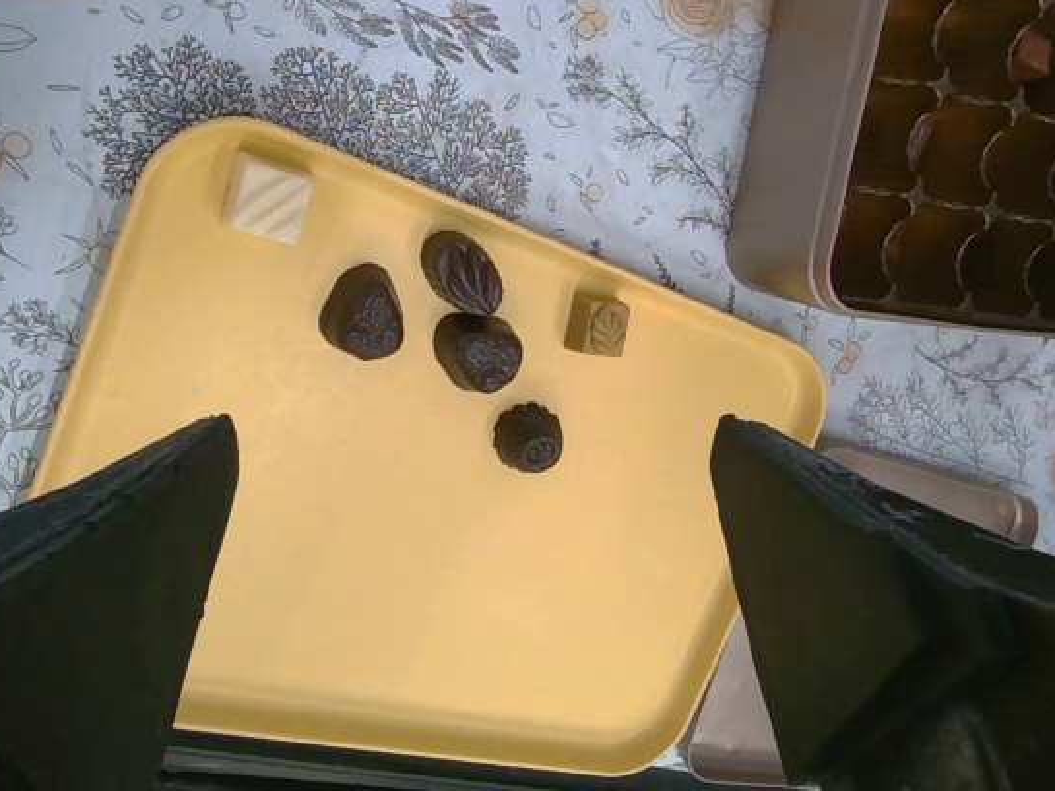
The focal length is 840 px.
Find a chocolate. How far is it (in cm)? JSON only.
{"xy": [363, 330], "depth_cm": 29.7}
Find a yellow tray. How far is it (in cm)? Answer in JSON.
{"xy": [472, 611], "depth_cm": 35.6}
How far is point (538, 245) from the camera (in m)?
0.324
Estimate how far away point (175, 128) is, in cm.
27.5
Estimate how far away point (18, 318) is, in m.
0.272
